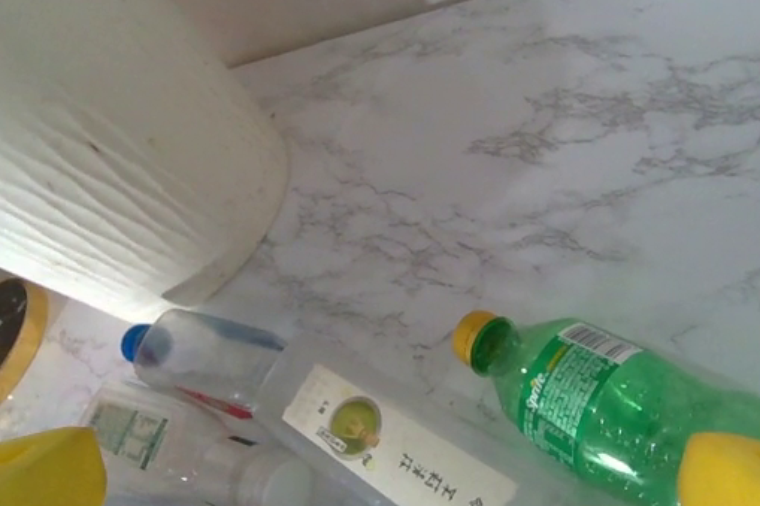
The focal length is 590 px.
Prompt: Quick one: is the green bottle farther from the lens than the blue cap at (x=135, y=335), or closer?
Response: closer

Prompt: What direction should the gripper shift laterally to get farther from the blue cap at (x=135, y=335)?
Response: right

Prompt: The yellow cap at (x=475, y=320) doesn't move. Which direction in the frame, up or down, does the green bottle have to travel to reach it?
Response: up

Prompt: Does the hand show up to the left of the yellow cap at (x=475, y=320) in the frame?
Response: yes

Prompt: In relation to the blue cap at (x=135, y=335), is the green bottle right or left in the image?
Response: right

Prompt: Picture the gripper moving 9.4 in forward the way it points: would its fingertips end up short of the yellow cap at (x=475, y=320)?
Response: no

